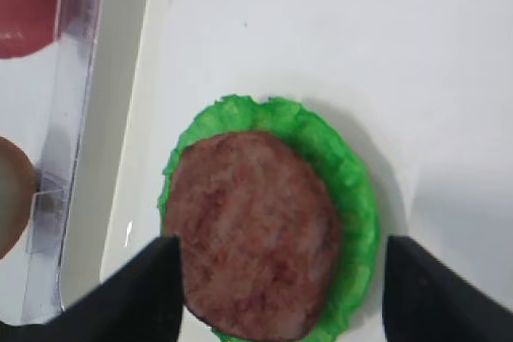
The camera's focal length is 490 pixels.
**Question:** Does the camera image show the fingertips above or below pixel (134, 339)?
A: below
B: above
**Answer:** B

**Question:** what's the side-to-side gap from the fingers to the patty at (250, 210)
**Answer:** 0.5 in to the left

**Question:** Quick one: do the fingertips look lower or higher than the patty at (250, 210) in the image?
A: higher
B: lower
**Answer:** B

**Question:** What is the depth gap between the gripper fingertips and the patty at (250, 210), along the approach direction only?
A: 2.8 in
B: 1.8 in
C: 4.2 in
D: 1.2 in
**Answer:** A

